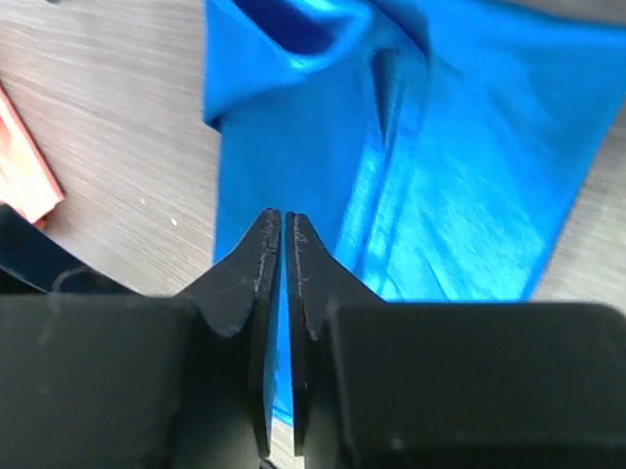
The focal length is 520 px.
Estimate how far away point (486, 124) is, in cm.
16.3
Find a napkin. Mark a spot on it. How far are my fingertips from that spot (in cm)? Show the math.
Where the fingertips would meet: pixel (280, 222), depth ≈ 14.9 cm
Napkin: pixel (447, 148), depth ≈ 18.0 cm
Ahead = object depth − fingertip depth = 18.0 − 14.9 = 3.1 cm
Right of the fingertips ≈ 5.7 cm
Down from the fingertips ≈ -2.2 cm
Straight-line distance = √(ahead² + right² + down²) = √(3.1² + 5.7² + (-2.2)²) = 6.9 cm
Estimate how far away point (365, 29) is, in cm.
17.3
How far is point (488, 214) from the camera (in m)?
0.175
